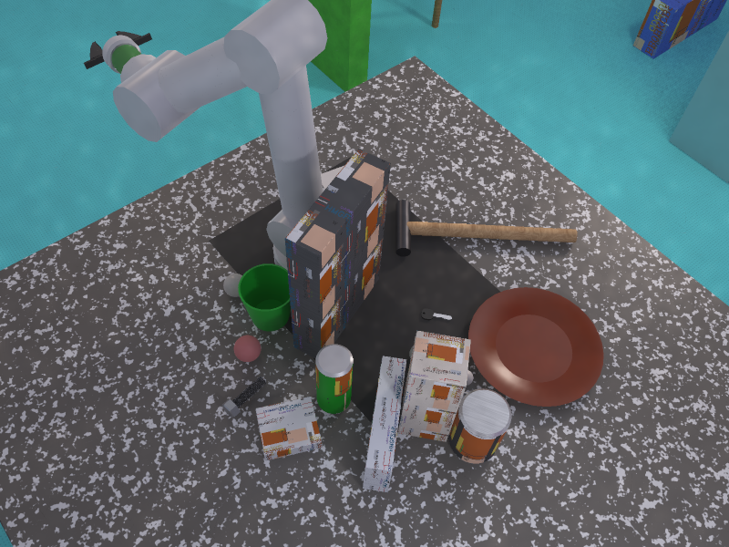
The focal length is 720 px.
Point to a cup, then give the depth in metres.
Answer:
[266, 295], 1.208 metres

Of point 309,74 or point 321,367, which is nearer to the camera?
point 321,367

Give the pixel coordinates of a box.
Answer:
(385,425)

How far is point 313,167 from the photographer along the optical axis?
106.7 centimetres

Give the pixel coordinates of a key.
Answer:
(432,314)

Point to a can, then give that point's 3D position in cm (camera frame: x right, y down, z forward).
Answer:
[479, 426], at (15.9, 21.0, 99.0)

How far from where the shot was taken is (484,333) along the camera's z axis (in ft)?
3.897

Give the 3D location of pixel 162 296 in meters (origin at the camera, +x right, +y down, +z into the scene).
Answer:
(-0.342, 0.039, 1.216)

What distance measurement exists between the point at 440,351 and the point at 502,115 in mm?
1811

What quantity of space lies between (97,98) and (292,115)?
72.48 inches

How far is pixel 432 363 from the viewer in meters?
0.945

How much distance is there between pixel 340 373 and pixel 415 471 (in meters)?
0.198

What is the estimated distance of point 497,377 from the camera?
1.141 meters

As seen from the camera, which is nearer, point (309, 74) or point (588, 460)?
point (588, 460)

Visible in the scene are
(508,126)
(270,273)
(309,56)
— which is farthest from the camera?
(508,126)

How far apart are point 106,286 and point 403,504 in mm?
614

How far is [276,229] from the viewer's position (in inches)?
45.81

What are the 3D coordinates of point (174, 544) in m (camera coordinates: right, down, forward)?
(-0.262, 0.374, 0.990)

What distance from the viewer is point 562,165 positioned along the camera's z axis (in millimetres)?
2462

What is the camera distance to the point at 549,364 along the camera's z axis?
1168 millimetres

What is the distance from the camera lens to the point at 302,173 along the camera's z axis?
1061mm
